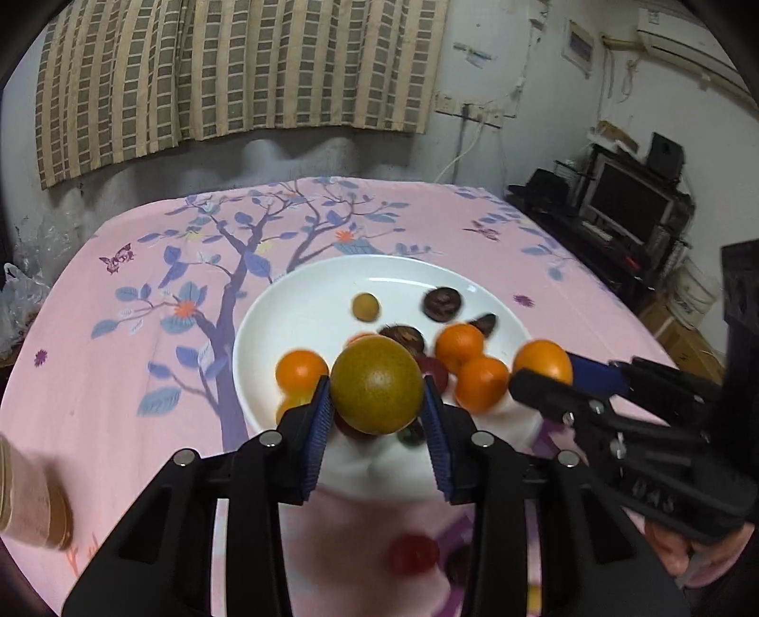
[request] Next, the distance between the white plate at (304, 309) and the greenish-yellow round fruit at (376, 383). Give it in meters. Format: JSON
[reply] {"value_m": 0.174}
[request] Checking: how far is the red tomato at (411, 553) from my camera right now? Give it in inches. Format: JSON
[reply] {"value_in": 4.7}
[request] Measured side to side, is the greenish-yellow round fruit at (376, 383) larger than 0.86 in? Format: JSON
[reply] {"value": true}
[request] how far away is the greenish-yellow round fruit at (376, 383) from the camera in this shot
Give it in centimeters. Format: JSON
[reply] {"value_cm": 11.6}
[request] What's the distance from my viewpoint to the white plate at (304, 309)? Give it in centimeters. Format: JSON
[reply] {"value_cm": 27.3}
